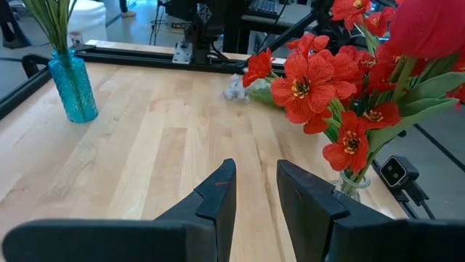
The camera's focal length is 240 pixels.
<question>Give me the depth of the teal vase near (67, 65). (Unit: mm) Format: JSON</question>
<answer>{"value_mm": 413}</answer>
<question>How long is the teal vase near (67, 65) from one end to the other, in mm? Format: JSON</question>
<answer>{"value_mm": 131}</answer>
<question>how far is it the red tulip near (429, 20) to the teal vase near (67, 65)
(Unit: mm) Format: JSON</question>
<answer>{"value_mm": 497}</answer>
